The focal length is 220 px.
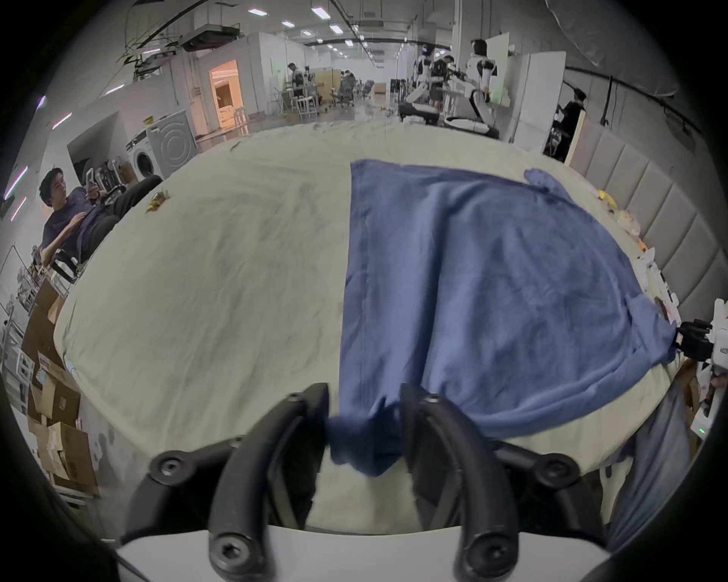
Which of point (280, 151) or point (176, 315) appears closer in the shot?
point (176, 315)

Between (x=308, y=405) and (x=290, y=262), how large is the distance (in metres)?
0.171

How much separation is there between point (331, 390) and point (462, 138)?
92.0 centimetres

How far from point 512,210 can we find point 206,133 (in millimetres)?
7643

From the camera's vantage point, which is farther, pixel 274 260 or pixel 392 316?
pixel 274 260

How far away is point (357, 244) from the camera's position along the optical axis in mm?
240

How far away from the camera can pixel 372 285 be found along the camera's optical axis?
205 millimetres

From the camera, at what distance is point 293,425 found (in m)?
0.068

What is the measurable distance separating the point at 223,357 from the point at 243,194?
1.028 feet

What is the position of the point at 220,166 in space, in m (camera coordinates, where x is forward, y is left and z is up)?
(0.477, 0.425, 0.372)

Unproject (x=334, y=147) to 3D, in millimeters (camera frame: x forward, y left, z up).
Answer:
(475, 76, 373)

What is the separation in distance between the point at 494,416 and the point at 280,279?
0.231m

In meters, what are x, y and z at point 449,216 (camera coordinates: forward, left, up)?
(0.271, -0.118, 0.104)

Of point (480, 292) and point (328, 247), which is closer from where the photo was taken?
point (480, 292)

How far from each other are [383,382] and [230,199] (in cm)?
40.0

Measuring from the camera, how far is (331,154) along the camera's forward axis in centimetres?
43.9

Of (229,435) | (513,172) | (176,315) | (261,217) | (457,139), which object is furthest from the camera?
(457,139)

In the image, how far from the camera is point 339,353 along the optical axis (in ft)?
0.541

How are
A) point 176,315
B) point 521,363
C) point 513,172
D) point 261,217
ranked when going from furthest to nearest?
point 513,172 → point 261,217 → point 176,315 → point 521,363

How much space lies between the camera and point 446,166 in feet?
1.336

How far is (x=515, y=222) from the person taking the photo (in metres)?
0.284

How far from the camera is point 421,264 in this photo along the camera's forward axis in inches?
8.62

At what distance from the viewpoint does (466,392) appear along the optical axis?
142 millimetres
